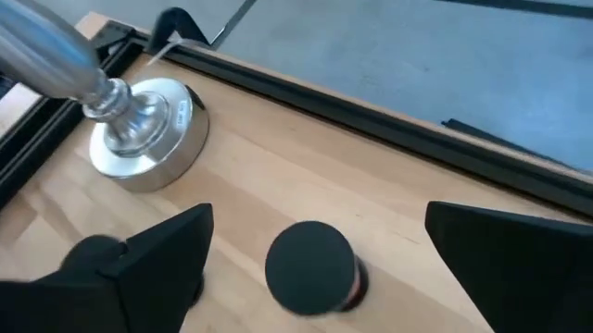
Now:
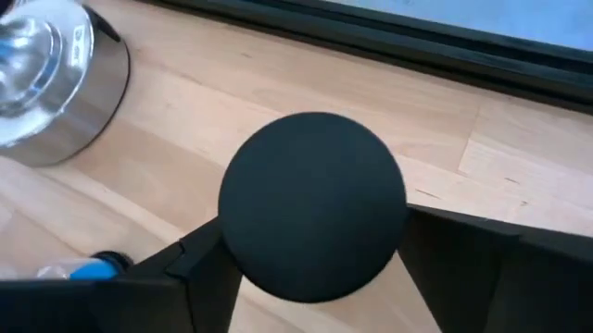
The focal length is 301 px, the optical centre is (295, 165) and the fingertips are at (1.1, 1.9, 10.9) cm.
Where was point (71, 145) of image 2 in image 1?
[163, 181]
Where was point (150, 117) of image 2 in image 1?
[221, 166]
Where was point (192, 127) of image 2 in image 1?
[249, 175]
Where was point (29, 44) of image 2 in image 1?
[153, 112]
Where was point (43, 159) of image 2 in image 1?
[141, 188]
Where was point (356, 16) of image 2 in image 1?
[377, 118]
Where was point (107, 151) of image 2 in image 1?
[186, 186]
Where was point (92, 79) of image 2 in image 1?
[187, 137]
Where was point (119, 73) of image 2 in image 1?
[202, 131]
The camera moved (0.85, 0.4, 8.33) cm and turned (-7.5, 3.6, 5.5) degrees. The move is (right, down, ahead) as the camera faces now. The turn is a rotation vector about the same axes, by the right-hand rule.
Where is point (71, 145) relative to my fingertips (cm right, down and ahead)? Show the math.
Match in image 1: (163, 181)
Lens distortion: small
Without the rotation = (163, 181) rotated by (7.5, -3.6, -5.5) degrees = (140, 155)
Disparity in x = 140 − 71 = 69 px
Pixels from centre = 140 − 295 = -155 px
Depth = (focal length × move right − pixels from centre × move ahead) ÷ disparity = (301 × 0.85 − (-155) × 8.33) ÷ 69 = (255.85 − (-1291.15)) ÷ 69 = 1547 ÷ 69 = 22.4 cm
Right of the camera ≈ -16.8 cm
Down from the camera ≈ -1.5 cm
From the fingertips = (right, down, depth) − fingertips = (-16.8, -1.5, 22.4) − (1.1, 1.9, 10.9) = (-17.9, -3.4, 11.5) cm
Would the fingertips close on that exact spot? no
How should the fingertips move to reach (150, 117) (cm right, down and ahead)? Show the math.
Match in image 1: (221, 166)
Lens distortion: small
Without the rotation = (221, 166) rotated by (7.5, -3.6, -5.5) degrees = (199, 134)
Disparity in x = 199 − 150 = 49 px
Pixels from centre = 199 − 295 = -96 px
Depth = (focal length × move right − pixels from centre × move ahead) ÷ disparity = (301 × 0.85 − (-96) × 8.33) ÷ 49 = (255.85 − (-799.68)) ÷ 49 = 1055.53 ÷ 49 = 21.5 cm
Right of the camera = (x − centre x) × depth ÷ focal length = (150 − 295) × 21.5 ÷ 301 = -10.4 cm
Down from the camera = (y − centre y) × depth ÷ focal length = (117 − 165) × 21.5 ÷ 301 = -3.4 cm
From the fingertips = (right, down, depth) − fingertips = (-10.4, -3.4, 21.5) − (1.1, 1.9, 10.9) = (-11.5, -5.3, 10.6) cm
Would the fingertips close on that exact spot? no
